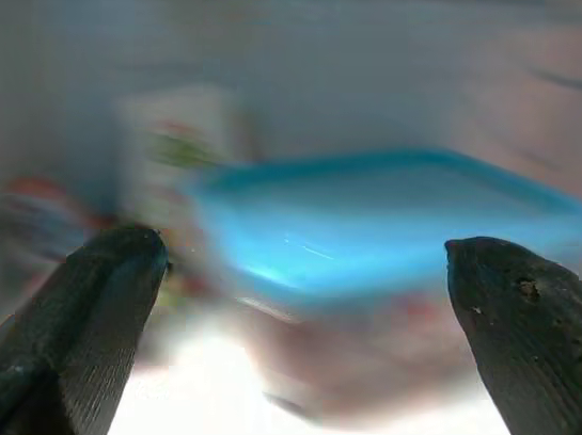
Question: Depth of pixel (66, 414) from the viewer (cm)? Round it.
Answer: 6cm.

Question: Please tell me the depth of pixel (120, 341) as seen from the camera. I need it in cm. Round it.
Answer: 8cm.

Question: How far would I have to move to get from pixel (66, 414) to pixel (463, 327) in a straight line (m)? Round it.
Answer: 0.08m.

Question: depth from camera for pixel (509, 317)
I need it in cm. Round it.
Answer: 8cm.

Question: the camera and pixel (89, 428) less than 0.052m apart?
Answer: No.

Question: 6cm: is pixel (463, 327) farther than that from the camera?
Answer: Yes.

